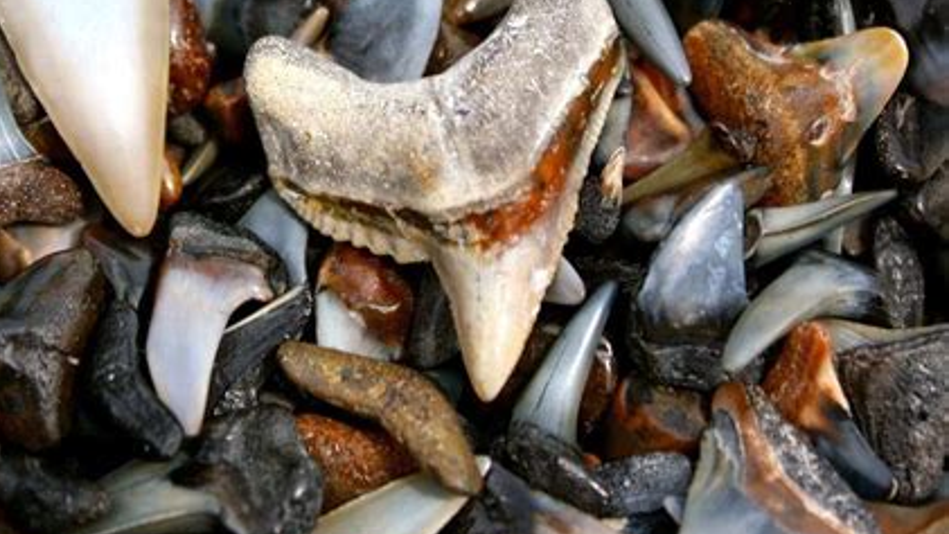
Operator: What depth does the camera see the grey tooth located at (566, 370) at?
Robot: That's 11.4cm.
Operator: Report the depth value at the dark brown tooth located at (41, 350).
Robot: Approximately 10.9cm.
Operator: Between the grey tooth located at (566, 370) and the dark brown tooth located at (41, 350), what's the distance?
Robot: Around 2.8cm, point to point.
